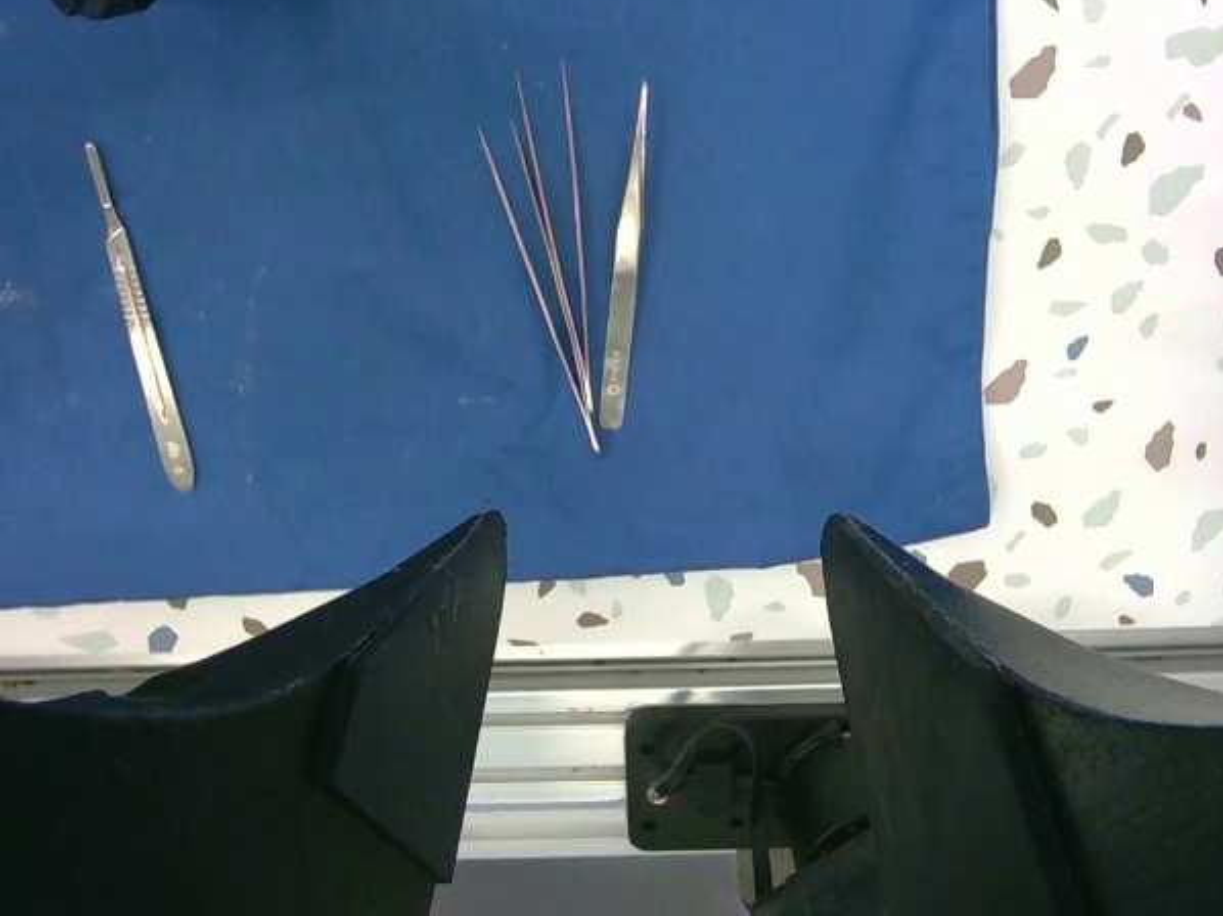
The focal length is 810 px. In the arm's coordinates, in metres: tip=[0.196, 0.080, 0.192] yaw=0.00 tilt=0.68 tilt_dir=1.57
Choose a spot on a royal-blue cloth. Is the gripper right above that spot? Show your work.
Royal-blue cloth: at (283, 117)
Where the gripper would land: (667, 396)
Gap right in the picture ≈ -0.142 m
Gap up in the picture ≈ 0.107 m
Picture right, in the arm's axes = (cos(yaw), sin(yaw)) = (cos(0.00), sin(0.00)) = (1.000, 0.000)
Picture up, in the arm's axes = (-sin(yaw), cos(yaw)) = (0.000, 1.000)
Move = gap right × picture right + gap up × picture up = -0.142 × (1.000, 0.000) + 0.107 × (0.000, 1.000) = (-0.142, 0.107) m
Target = tip + move = (0.196, 0.080) + (-0.142, 0.107) = (0.054, 0.187) m
Distance to move = √((-0.142)² + 0.107²) = 0.178 m
Lined up (within 0.02 m)? 0.178 ≥ 0.02, so no
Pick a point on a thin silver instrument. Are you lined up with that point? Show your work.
Thin silver instrument: at (166, 420)
Where the gripper would land: (667, 396)
Gap right in the picture ≈ -0.204 m
Gap up in the picture ≈ -0.008 m
Picture right, in the arm's axes = (cos(yaw), sin(yaw)) = (cos(0.00), sin(0.00)) = (1.000, 0.000)
Picture up, in the arm's axes = (-sin(yaw), cos(yaw)) = (0.000, 1.000)
Move = gap right × picture right + gap up × picture up = -0.204 × (1.000, 0.000) + (-0.008) × (0.000, 1.000) = (-0.204, -0.008) m
Target = tip + move = (0.196, 0.080) + (-0.204, -0.008) = (-0.008, 0.072) m
Distance to move = √((-0.204)² + (-0.008)²) = 0.204 m
Lined up (within 0.02 m)? 0.204 ≥ 0.02, so no
